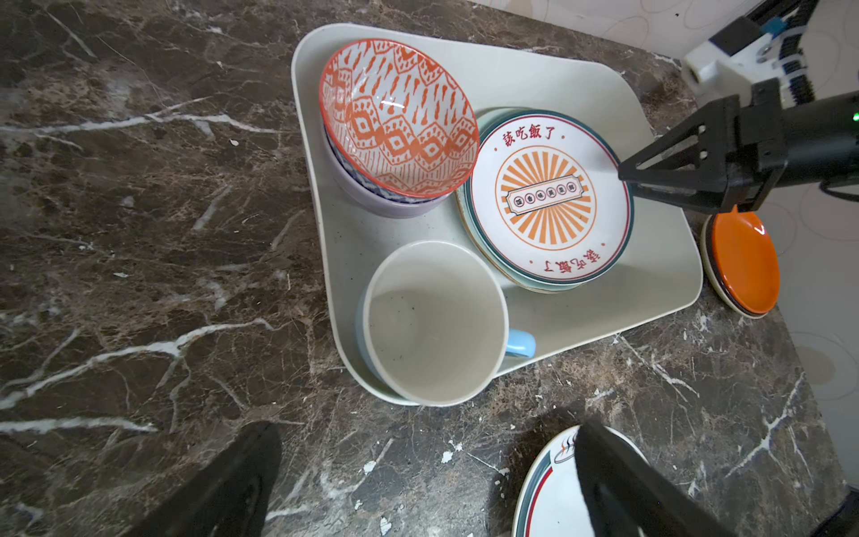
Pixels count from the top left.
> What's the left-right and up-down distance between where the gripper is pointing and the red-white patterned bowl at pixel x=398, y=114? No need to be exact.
Left: 0.02 m, then up: 0.08 m
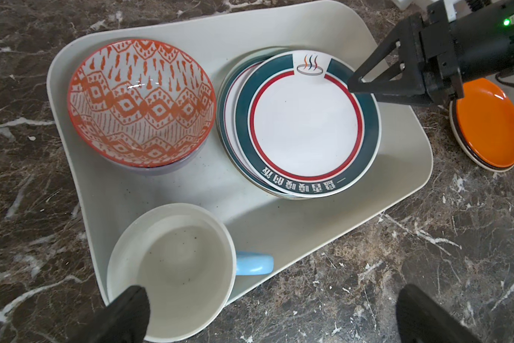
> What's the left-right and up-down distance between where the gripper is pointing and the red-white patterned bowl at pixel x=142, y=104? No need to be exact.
Left: 0.13 m, then up: 0.01 m
